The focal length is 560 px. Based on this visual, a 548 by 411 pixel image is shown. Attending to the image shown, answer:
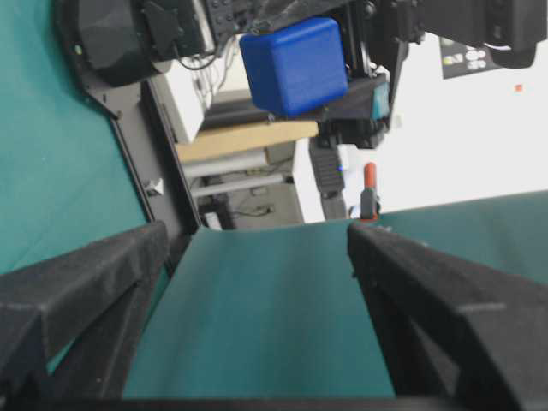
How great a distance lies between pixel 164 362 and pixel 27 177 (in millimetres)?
278

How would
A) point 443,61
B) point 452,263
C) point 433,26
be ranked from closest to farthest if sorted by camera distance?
point 452,263 → point 433,26 → point 443,61

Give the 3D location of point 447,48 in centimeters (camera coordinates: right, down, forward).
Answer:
(66.4, -62.1, 208.7)

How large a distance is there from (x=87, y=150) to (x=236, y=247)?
0.977 ft

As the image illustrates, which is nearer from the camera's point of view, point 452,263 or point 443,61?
point 452,263

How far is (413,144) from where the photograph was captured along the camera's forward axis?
2.404m

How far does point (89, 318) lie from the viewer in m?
0.102

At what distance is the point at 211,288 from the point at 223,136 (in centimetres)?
121.5

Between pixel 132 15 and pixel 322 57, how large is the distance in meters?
0.444

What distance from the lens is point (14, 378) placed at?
7.9cm

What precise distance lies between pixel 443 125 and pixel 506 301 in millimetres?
2403

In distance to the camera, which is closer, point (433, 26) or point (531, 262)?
point (433, 26)

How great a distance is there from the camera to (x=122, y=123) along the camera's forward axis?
750 millimetres

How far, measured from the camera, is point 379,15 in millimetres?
346

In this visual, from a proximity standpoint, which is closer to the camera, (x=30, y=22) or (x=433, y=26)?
(x=433, y=26)

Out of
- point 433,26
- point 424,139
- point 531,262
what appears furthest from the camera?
point 424,139

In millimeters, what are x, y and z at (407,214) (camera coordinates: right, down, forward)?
(209, 0, 849)

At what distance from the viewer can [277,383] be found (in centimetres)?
63.2

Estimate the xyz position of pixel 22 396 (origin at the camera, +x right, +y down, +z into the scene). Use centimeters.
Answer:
(-3.6, 2.6, 8.1)

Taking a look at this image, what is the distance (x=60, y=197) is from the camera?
1.986 feet

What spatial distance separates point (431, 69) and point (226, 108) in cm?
85.8

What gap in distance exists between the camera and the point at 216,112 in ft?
6.341

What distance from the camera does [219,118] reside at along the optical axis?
1.932m
